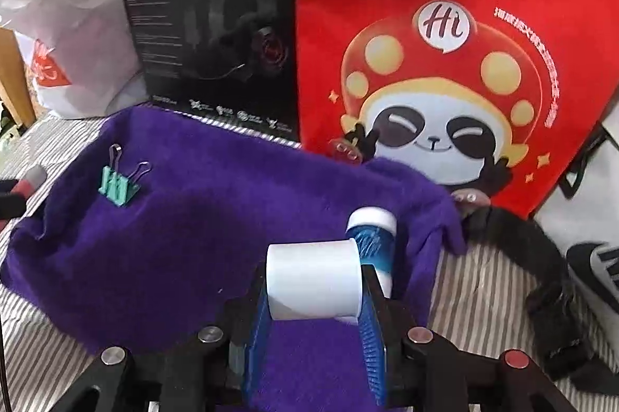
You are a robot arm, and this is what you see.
Question: Would light from a torch held at the white cylinder at (315, 278) have to travel right or left across the picture to reach the teal binder clip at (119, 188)?
Answer: Left

Question: Rotate this picture by 180°. Which side is the teal binder clip on relative to the white cylinder at (315, 278), right or left?
Answer: Right

Question: Towing the teal binder clip and the white cylinder at (315, 278) away from the lens together, is the white cylinder at (315, 278) the trailing one?
Answer: Yes

Question: Would the white cylinder at (315, 278) need a longer hook than the teal binder clip to pull it in to the camera?
Answer: No

